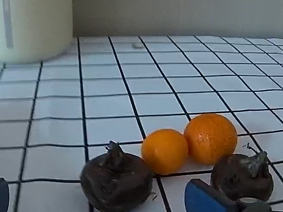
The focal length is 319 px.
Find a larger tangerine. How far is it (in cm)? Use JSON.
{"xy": [210, 139], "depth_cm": 20.9}
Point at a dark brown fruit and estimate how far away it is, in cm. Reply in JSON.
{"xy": [116, 183], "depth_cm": 18.0}
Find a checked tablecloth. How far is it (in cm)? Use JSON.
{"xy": [246, 76], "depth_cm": 36.4}
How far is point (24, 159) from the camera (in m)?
0.231
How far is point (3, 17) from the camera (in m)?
0.352
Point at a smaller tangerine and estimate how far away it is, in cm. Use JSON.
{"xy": [164, 151], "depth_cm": 20.5}
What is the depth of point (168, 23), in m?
0.501
